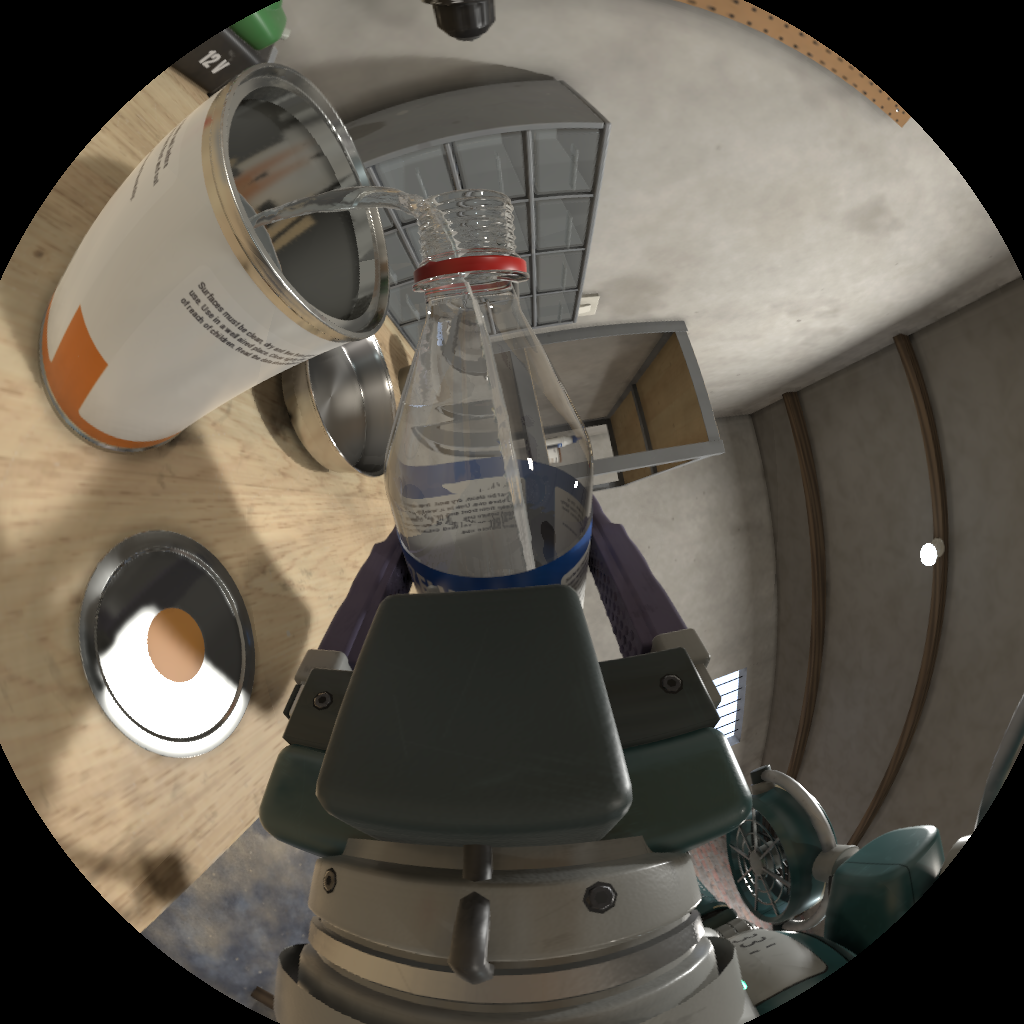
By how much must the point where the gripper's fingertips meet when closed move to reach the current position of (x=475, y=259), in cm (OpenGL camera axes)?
(-0.2, 6.1, 10.2)

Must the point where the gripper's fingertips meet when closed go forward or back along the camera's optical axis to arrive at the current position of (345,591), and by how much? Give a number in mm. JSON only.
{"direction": "forward", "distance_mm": 72}

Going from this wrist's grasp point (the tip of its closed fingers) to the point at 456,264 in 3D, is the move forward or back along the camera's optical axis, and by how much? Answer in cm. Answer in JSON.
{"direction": "back", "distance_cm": 10.2}

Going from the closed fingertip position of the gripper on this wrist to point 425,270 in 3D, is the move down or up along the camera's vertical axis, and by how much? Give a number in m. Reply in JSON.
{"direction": "up", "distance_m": 0.062}

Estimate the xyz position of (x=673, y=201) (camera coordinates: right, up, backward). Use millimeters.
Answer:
(285, 549, -369)

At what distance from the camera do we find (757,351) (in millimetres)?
1042

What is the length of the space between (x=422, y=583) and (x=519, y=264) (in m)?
0.10

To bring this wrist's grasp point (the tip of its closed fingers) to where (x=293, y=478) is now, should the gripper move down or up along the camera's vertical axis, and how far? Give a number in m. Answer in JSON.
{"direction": "up", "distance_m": 0.023}

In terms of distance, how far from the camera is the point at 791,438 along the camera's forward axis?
183.0 centimetres

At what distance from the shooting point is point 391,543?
12.8 centimetres

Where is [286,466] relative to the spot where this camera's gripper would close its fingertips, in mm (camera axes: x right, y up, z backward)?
(-146, 31, -24)

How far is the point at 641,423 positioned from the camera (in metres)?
1.36

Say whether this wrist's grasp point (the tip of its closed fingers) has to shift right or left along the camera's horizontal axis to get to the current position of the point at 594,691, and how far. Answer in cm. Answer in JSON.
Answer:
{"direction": "right", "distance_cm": 1.6}

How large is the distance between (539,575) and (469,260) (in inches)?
3.45

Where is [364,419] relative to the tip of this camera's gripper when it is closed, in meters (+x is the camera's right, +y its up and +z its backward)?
(-0.137, 0.090, -0.133)

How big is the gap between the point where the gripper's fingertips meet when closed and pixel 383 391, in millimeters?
218

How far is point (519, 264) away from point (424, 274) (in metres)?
0.03

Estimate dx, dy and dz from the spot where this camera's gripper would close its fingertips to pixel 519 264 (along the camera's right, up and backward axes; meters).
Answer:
(0.009, 0.066, 0.095)

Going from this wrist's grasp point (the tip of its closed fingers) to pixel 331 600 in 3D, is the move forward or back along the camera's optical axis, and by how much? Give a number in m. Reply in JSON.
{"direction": "forward", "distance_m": 0.051}

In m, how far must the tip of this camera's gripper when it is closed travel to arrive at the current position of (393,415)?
0.20
